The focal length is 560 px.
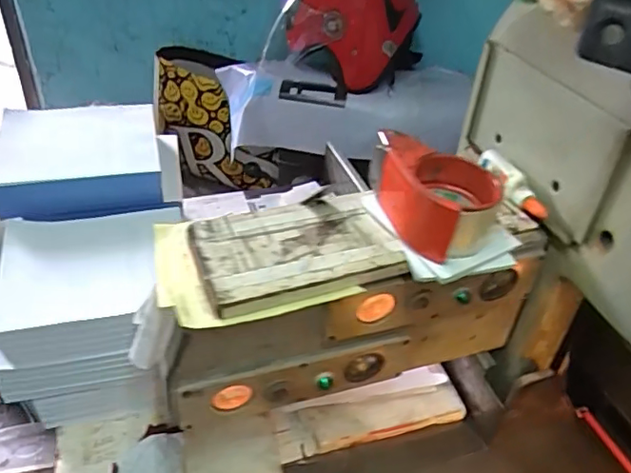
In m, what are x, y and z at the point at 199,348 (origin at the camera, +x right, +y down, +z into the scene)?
(-0.101, 0.098, 0.496)

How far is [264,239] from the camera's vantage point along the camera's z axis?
0.497m

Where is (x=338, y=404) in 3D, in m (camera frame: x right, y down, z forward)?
(0.028, 0.203, 0.686)

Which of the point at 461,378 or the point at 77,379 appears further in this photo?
the point at 461,378

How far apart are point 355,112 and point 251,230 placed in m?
0.662

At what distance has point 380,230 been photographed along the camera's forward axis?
20.62 inches

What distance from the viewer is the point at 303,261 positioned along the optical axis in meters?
0.478

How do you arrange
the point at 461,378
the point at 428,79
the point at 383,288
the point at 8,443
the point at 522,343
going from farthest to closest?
the point at 8,443
the point at 428,79
the point at 461,378
the point at 522,343
the point at 383,288

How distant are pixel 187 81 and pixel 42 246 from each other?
724 mm

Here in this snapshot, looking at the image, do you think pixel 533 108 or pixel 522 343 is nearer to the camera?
pixel 533 108

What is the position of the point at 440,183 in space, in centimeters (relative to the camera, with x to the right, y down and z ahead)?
(11.6, -5.0, 51.8)

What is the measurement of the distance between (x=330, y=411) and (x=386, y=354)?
0.145m

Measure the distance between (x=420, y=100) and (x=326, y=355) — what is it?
0.745 meters

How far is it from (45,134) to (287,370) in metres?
0.567

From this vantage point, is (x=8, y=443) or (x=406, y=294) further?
(x=8, y=443)

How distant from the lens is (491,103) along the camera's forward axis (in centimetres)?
63.3

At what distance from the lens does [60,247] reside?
2.418 feet

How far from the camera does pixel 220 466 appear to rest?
607mm

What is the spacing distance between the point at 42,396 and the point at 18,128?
42.9cm

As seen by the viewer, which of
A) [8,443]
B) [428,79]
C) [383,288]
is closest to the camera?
[383,288]

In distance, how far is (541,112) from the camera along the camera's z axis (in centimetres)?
56.9

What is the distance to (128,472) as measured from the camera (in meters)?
0.620

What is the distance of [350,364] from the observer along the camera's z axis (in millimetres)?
567
